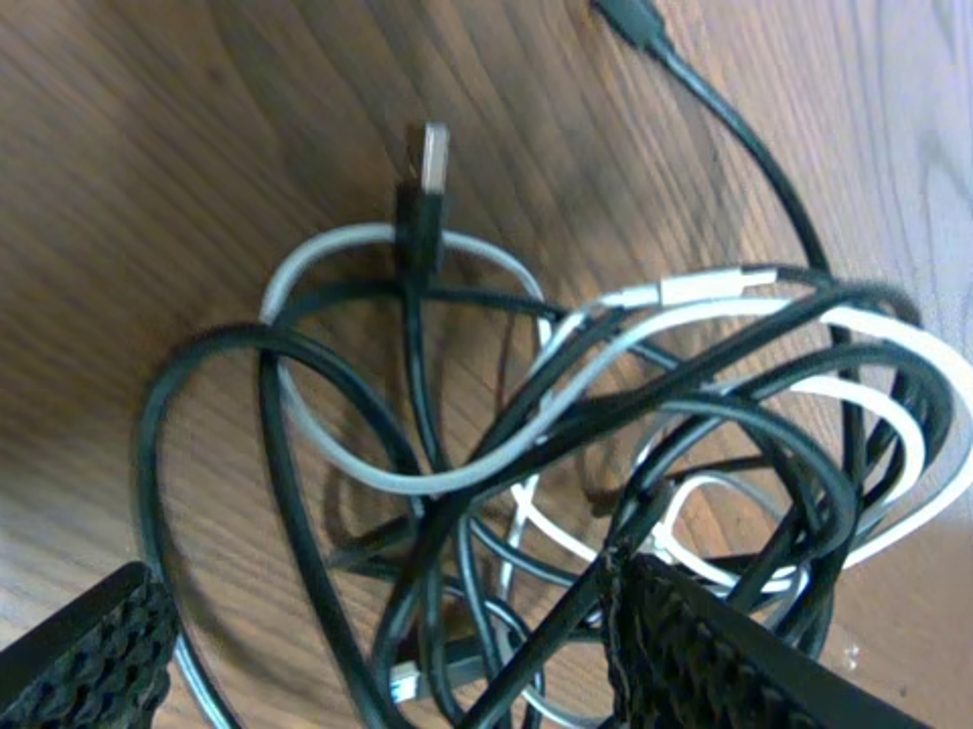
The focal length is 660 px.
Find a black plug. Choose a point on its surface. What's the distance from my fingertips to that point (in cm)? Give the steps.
Where the fingertips would meet: at (384, 598), depth: about 9.5 cm
Black plug: at (418, 195), depth: about 14.4 cm
Forward = object depth - fingertip depth = 14.4 - 9.5 = 4.9 cm
Right of the fingertips: about 0.7 cm
Down from the fingertips: about -7.1 cm
Total distance = sqrt(forward^2 + right^2 + down^2) = sqrt(4.9^2 + 0.7^2 + (-7.1)^2) = 8.7 cm
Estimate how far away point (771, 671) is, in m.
0.063
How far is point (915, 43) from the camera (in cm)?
27.8
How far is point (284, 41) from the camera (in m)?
0.128
